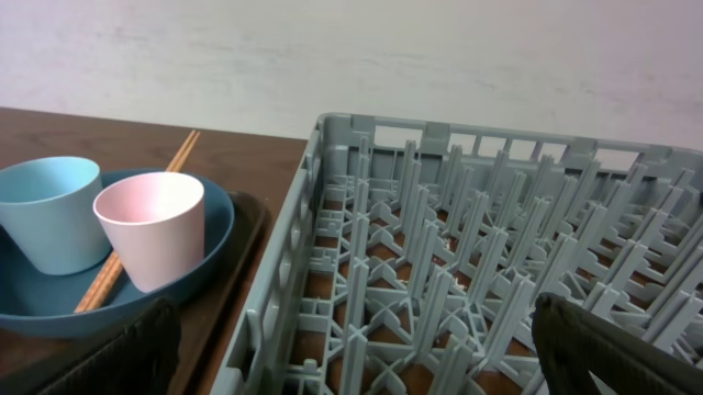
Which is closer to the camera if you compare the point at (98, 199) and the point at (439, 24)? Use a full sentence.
Comparing the point at (98, 199) and the point at (439, 24), the smaller distance from the camera belongs to the point at (98, 199).
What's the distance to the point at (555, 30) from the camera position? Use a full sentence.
Relative to the camera, the point at (555, 30) sits at a depth of 48.8 cm.
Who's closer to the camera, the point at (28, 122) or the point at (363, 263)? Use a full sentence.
Weighing the point at (28, 122) against the point at (363, 263) for camera distance, the nearer is the point at (363, 263).
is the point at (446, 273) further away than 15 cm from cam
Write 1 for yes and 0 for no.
1
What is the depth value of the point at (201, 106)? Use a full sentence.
From where the picture was taken, the point at (201, 106) is about 59.2 cm away.
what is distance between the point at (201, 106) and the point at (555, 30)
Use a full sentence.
Going straight from the point at (201, 106) to the point at (555, 30) covers 54.7 cm.
